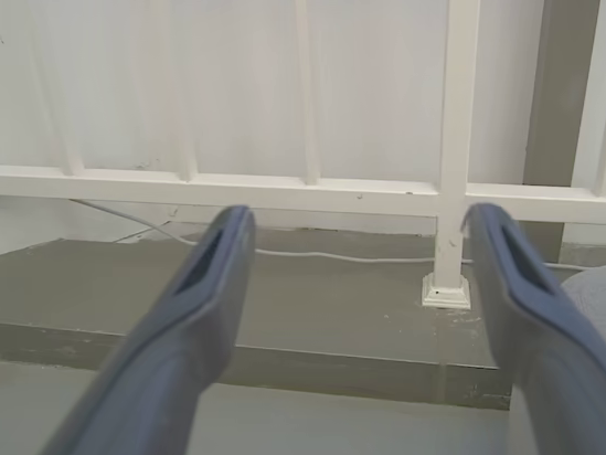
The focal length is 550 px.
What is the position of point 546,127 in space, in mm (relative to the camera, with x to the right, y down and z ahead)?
(405, -165, 860)

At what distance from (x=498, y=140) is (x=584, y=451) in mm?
969

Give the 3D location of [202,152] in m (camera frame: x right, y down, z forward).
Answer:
(-0.200, -0.151, 1.093)

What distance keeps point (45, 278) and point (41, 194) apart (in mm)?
157

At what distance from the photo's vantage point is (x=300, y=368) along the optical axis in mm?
777

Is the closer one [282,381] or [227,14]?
[282,381]

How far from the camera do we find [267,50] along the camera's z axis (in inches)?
37.90

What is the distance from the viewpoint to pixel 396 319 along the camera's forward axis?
81.0 centimetres

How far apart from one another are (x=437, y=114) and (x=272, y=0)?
0.357 m

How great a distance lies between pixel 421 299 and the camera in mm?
842

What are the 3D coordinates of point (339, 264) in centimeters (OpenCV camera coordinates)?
(6.4, 6.3, 94.8)

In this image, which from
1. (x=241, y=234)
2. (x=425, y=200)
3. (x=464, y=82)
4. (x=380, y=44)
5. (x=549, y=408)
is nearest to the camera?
(x=549, y=408)

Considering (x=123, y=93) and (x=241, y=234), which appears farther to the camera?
(x=123, y=93)

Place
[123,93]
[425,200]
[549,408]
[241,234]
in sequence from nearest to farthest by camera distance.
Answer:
[549,408], [241,234], [425,200], [123,93]

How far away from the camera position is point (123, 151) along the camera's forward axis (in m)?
1.140

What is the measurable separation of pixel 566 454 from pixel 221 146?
1.049 meters

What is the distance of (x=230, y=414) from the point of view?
77.5 cm

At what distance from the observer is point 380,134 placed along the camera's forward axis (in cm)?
99.7

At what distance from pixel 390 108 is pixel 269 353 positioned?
0.482 metres

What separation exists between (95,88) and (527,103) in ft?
2.653

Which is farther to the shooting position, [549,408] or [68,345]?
[68,345]

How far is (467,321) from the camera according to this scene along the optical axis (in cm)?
78.8

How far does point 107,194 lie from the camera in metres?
0.873
